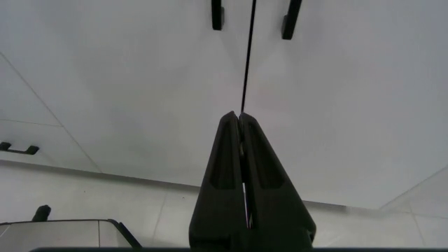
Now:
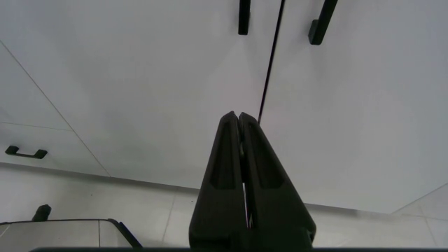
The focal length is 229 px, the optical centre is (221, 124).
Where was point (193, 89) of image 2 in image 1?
[175, 84]
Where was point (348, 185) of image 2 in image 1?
[333, 181]
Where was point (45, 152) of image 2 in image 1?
[37, 148]
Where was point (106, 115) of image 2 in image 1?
[93, 111]
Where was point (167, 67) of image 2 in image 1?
[149, 62]
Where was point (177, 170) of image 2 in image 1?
[166, 166]
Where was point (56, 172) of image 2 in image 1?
[49, 169]
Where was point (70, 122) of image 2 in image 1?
[59, 117]
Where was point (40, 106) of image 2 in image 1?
[29, 102]
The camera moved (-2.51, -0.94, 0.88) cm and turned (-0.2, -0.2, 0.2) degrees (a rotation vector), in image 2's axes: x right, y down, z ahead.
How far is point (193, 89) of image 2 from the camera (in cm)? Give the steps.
In image 1: (175, 84)
Lens distortion: small
With the camera's turn undone = (175, 84) rotated by (0.2, 0.2, -0.2) degrees = (176, 83)
Parallax in x = 176 - 193 = -17 px
Pixels from centre = 176 - 221 = -45 px
Depth = (focal length * move right - pixels from centre * move ahead) / parallax = (229 * (-2.51) - (-45) * 0.88) / (-17) = (-574.79 - (-39.6)) / (-17) = -535.19 / (-17) = 31.5 cm
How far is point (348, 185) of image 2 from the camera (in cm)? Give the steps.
In image 1: (333, 181)
Lens distortion: small
With the camera's turn undone = (333, 181) rotated by (0.2, 0.2, -0.2) degrees = (334, 180)
Parallax in x = 334 - 348 = -14 px
Pixels from centre = 334 - 221 = 113 px
Depth = (focal length * move right - pixels from centre * move ahead) / parallax = (229 * (-2.51) - 113 * 0.88) / (-14) = (-574.79 - 99.44) / (-14) = -674.23 / (-14) = 48.2 cm
